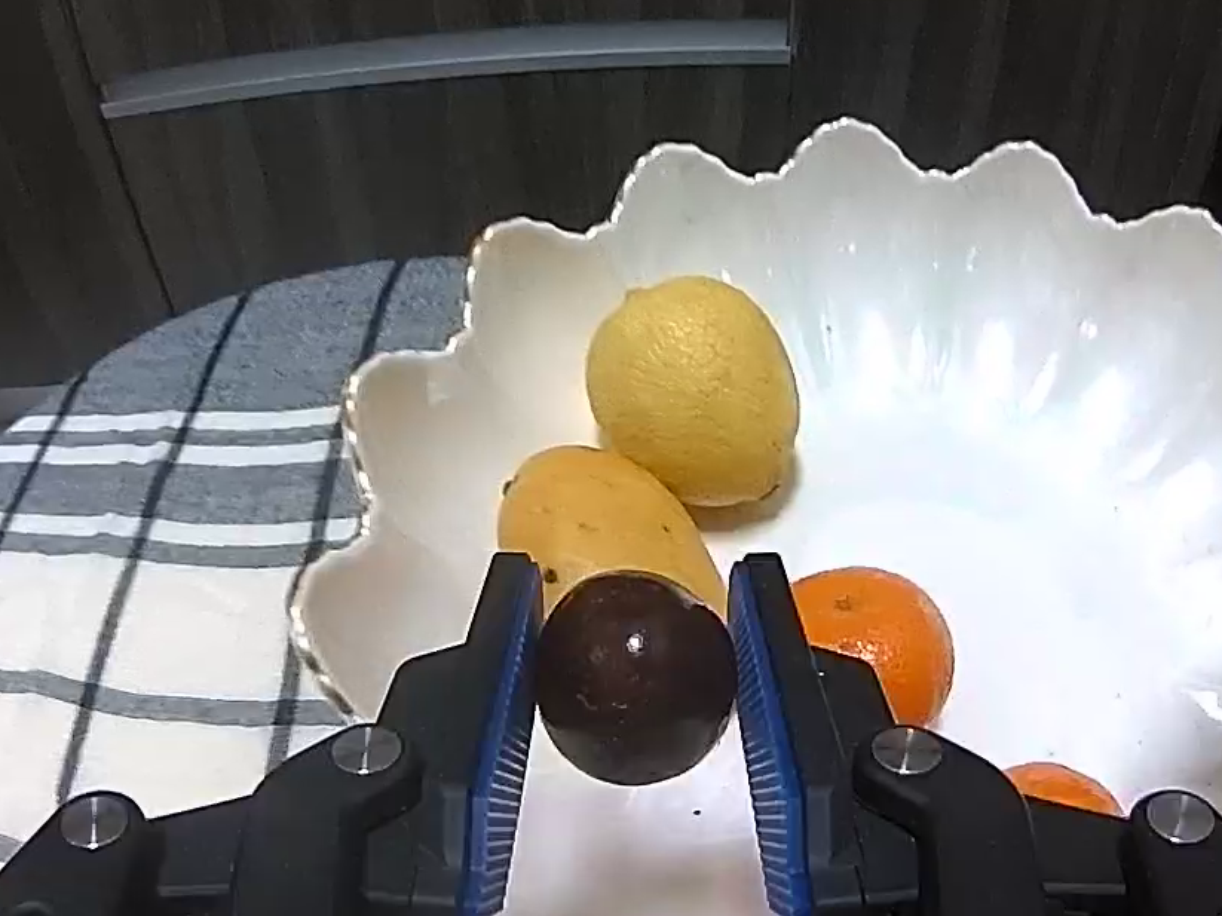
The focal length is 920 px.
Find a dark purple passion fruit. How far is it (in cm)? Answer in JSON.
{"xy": [634, 680], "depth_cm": 10.1}
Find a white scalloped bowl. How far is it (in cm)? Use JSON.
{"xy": [1092, 380], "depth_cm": 26.7}
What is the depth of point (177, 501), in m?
0.270
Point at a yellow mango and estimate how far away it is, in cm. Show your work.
Pixel: (602, 521)
Edge pixels: (496, 529), (698, 529)
Size in pixels = 698 - 496 = 202 px
Actual size ≈ 4.8 cm
Depth = focal length * actual size / size in pixels = 920 * 4.8 / 202 = 21.9 cm
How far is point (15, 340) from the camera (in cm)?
84.1
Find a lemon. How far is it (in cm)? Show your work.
Pixel: (694, 388)
Edge pixels: (662, 280), (724, 511)
Size in pixels = sqrt((724 - 662)^2 + (511 - 280)^2) = 239 px
Actual size ≈ 6.2 cm
Depth = focal length * actual size / size in pixels = 920 * 6.2 / 239 = 23.9 cm
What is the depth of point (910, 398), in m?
0.283
